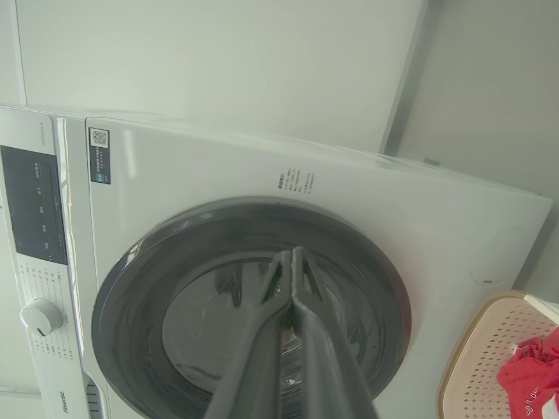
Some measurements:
Going straight from the point at <202, 98> to the basket at pixel <476, 355> covers 92.3 centimeters.
By my estimate, the point at <202, 98> is 90.4 centimeters from the camera.
The camera sees the point at <454, 134> at a depth of 74.7 centimeters.
Weighing the basket at pixel <476, 355> against the point at <418, 382> for camera distance, the nearer is the basket at pixel <476, 355>.
The camera depth at the point at <149, 177> is 36.9 centimeters.
Relative to the camera, the point at <507, 203> is deeper than the point at <253, 197> by 5.7 centimeters.
The estimated depth of the point at <133, 394> from the camera is 41.1 centimeters.
The estimated distance from the point at <133, 394> to the point at <507, 203> is 63.9 centimeters.
